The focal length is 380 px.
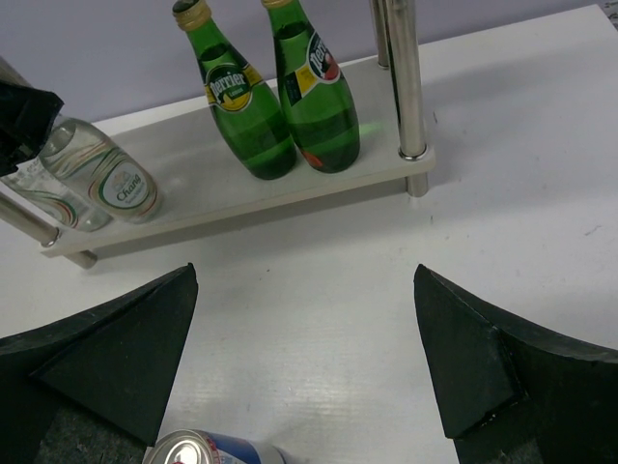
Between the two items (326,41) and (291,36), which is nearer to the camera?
(291,36)

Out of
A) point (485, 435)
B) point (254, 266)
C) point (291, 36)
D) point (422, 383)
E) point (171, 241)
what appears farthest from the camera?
point (171, 241)

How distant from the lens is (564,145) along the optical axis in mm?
422

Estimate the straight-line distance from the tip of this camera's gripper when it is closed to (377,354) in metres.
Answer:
0.240

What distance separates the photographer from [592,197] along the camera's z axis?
1.251 feet

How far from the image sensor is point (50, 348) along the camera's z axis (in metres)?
0.072

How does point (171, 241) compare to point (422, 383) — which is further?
point (171, 241)

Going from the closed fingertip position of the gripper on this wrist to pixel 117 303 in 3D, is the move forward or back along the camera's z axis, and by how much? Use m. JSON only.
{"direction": "back", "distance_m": 0.046}

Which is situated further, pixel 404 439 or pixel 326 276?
pixel 326 276

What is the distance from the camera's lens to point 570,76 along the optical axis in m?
0.472

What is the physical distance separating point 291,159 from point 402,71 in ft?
0.510

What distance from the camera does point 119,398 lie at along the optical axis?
93 millimetres

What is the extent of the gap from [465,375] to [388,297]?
11.53 inches

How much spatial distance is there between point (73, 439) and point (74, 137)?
0.368 meters

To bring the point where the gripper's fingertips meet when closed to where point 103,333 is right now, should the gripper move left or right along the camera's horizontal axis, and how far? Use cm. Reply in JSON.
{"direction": "left", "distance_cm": 4.4}

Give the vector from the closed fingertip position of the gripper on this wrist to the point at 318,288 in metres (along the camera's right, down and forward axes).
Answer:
(0.006, 0.045, 0.263)

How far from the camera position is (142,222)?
45.1cm

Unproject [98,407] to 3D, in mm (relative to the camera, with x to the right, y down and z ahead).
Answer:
(-49, 40, 84)

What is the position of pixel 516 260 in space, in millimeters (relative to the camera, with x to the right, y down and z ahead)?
(195, 30, 369)

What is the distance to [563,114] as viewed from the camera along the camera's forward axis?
44.4cm

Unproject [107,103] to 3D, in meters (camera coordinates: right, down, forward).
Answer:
(-0.393, -0.236, 0.705)

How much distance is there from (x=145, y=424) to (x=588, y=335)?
351mm

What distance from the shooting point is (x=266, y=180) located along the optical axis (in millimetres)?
428

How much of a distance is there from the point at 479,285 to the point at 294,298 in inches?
7.47

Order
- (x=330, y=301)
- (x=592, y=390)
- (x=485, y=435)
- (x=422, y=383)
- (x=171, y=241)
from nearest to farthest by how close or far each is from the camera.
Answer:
(x=592, y=390)
(x=485, y=435)
(x=422, y=383)
(x=330, y=301)
(x=171, y=241)

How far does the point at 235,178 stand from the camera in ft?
1.463

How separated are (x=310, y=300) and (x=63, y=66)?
0.604 meters
